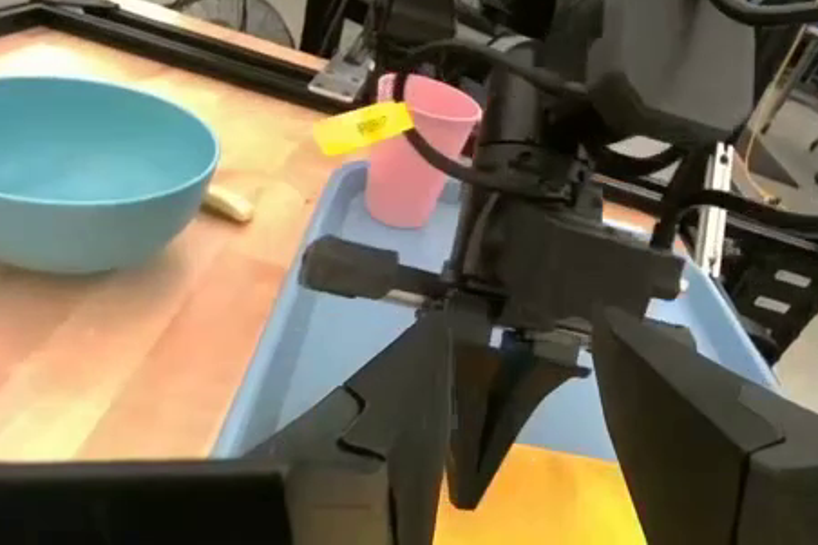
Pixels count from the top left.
Q: How far must the end effector travel sideways and vertically to aim directly at the tray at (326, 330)?
a) 95 millimeters to the right, 130 millimeters up
b) 95 millimeters to the left, 130 millimeters up
c) 95 millimeters to the right, 130 millimeters down
d) 95 millimeters to the left, 130 millimeters down
A: d
Q: The distance from the gripper fingertips to the bowl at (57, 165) is what?
a) 194 millimeters
b) 385 millimeters
A: b
Q: How far does the TCP still need to travel forward to reach the level of the tray?
a) 138 millimeters
b) 223 millimeters
c) 86 millimeters
A: b
